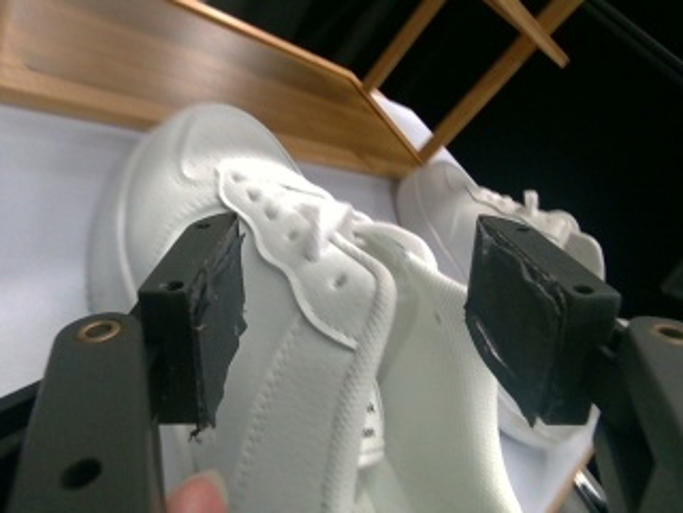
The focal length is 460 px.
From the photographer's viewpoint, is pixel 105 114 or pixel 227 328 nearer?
pixel 227 328

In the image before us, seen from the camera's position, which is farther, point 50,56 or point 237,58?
point 237,58

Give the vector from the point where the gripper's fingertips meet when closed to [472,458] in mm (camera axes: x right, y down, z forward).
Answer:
(42, 73, 49)

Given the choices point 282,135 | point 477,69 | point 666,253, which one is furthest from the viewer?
point 477,69

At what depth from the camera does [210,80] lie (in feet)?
1.23

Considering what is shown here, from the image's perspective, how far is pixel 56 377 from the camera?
2.36 inches

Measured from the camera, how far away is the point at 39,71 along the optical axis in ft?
0.82

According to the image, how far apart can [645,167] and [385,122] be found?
0.87 meters

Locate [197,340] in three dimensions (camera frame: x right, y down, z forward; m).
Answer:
(-0.024, 0.014, 0.077)

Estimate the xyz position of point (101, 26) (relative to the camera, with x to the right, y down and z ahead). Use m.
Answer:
(-0.170, -0.163, 0.322)

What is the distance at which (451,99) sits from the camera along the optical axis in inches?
58.48

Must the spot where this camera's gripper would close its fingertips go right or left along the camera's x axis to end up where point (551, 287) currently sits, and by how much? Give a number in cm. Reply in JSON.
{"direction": "right", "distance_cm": 3.4}

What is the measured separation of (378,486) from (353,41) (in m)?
1.74

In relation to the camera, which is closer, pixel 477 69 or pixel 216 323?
pixel 216 323

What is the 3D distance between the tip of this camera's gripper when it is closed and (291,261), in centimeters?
4.2

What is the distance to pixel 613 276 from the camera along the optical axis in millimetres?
1184

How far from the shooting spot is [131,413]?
0.179 ft

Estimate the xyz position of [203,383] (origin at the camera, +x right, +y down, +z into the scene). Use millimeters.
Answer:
(-24, 22, 79)

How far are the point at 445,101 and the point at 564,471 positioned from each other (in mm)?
1351

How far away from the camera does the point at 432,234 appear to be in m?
0.39

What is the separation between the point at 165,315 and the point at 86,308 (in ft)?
0.43

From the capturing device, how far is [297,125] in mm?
425

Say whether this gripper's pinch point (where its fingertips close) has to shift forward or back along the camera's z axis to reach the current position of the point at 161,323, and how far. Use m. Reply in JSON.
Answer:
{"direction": "back", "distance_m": 0.034}

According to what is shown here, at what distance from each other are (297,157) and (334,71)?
29.4 cm

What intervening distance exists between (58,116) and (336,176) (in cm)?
22.5

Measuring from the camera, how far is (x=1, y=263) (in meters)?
0.17

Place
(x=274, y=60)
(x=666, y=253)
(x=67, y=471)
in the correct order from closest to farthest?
(x=67, y=471), (x=274, y=60), (x=666, y=253)
